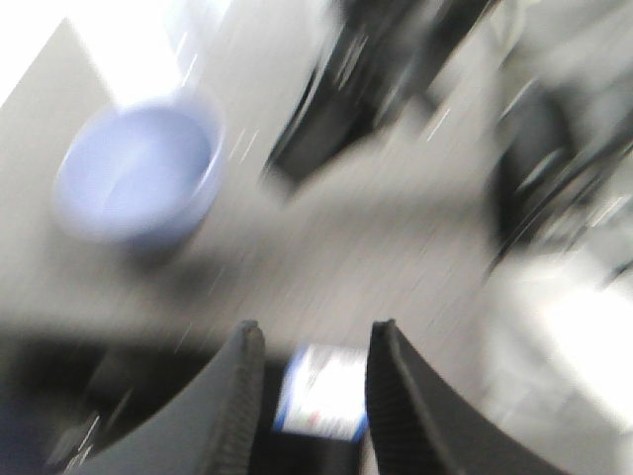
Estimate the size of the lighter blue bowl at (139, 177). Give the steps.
Physical size ≈ 14.5 cm
Edges: (66, 156), (219, 187)
Size in the image = √((219 - 66)² + (187 - 156)²) = 156 px
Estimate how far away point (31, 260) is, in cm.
49.0
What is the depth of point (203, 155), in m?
0.51
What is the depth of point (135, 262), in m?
0.47
